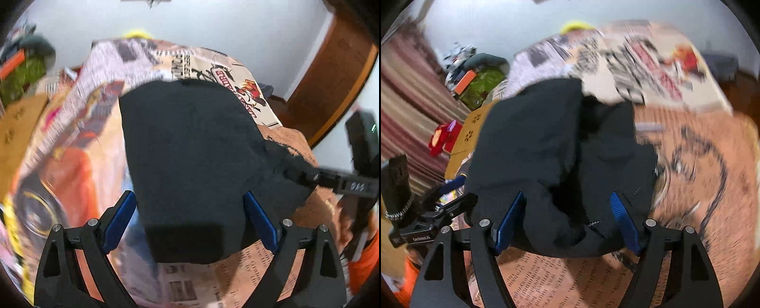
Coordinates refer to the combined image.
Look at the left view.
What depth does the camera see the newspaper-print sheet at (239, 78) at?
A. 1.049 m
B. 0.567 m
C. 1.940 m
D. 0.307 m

B

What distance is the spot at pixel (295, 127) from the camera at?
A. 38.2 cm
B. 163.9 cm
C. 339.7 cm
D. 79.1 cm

B

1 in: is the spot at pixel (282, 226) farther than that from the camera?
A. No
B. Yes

B

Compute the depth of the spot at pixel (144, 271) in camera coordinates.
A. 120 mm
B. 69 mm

A

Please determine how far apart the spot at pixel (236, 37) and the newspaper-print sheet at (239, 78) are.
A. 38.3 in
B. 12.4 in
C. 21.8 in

A

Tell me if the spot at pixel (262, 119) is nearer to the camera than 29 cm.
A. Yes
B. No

B

